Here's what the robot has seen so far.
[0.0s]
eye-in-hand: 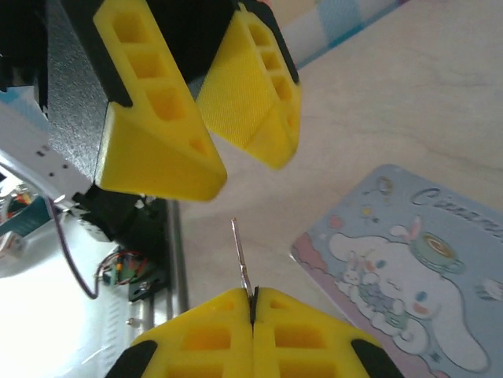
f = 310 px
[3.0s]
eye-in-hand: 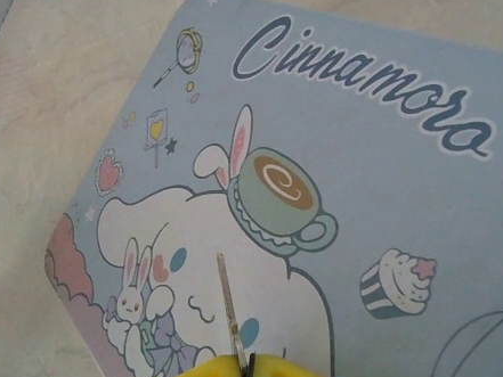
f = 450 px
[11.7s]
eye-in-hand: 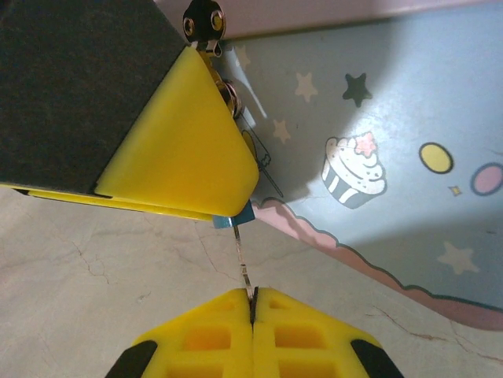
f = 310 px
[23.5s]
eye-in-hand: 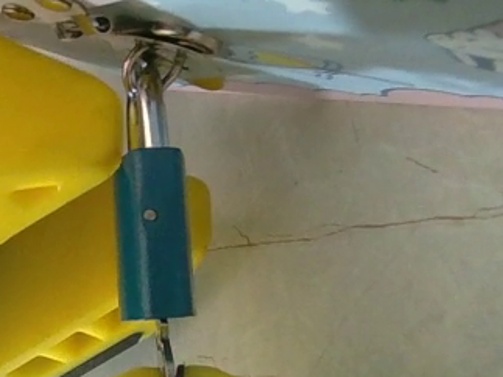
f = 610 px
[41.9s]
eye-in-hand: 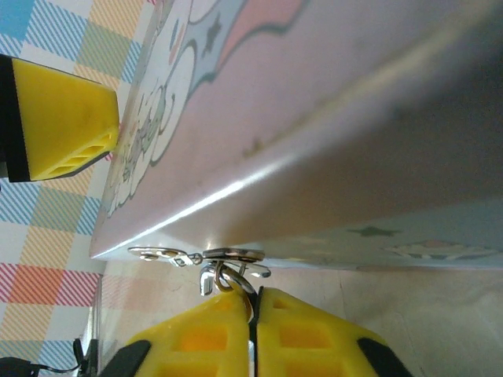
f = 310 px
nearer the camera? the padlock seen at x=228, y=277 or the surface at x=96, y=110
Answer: padlock seen at x=228, y=277
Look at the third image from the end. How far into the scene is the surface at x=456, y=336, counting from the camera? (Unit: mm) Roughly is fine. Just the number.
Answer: 122
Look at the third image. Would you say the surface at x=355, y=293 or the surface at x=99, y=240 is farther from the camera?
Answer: surface at x=99, y=240
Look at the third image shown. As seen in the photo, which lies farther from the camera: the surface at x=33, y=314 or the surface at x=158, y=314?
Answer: surface at x=33, y=314
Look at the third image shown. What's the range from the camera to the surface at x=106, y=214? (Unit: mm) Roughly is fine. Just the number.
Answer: 271
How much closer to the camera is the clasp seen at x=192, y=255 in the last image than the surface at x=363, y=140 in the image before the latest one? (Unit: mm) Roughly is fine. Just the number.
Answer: 36
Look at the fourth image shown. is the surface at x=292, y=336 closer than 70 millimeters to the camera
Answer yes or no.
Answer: No.
